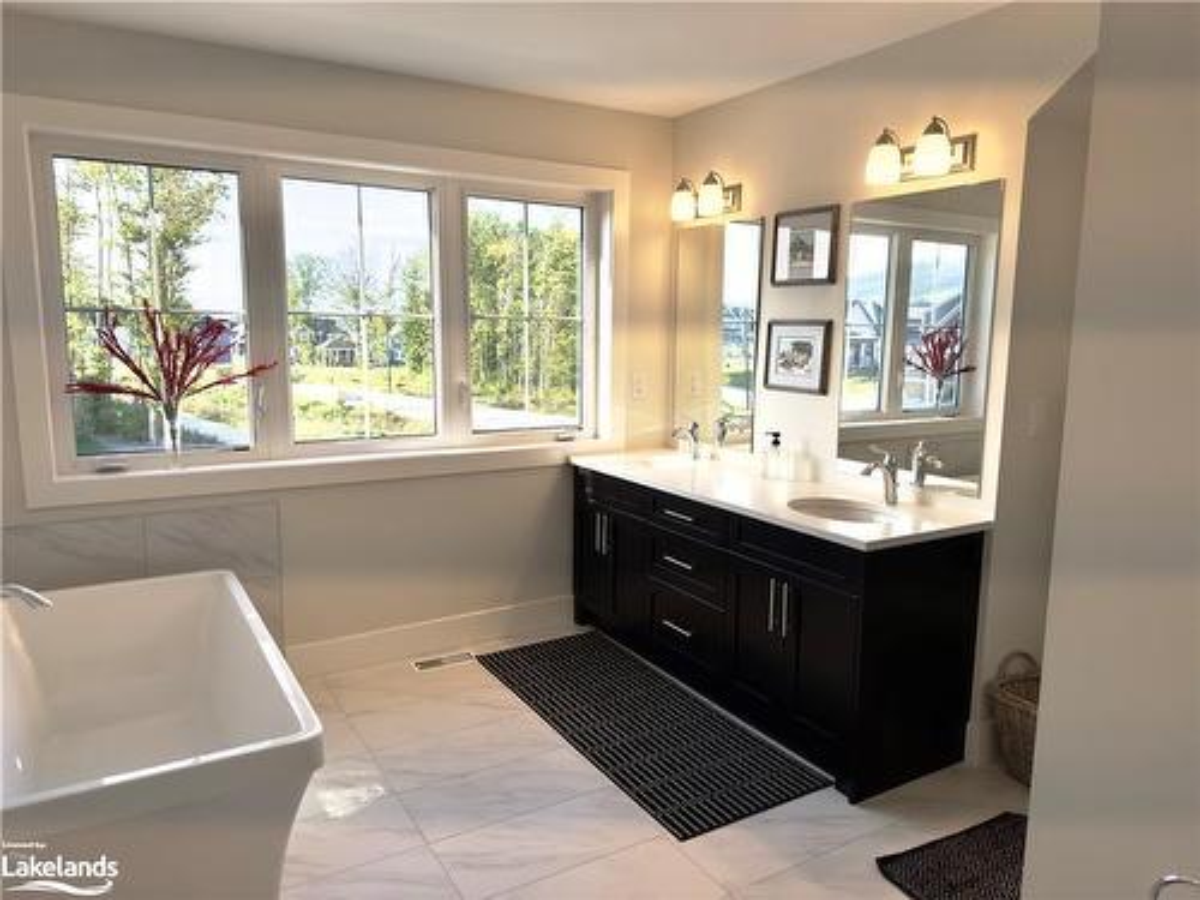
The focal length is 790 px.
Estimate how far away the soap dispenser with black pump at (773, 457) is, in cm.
344.1
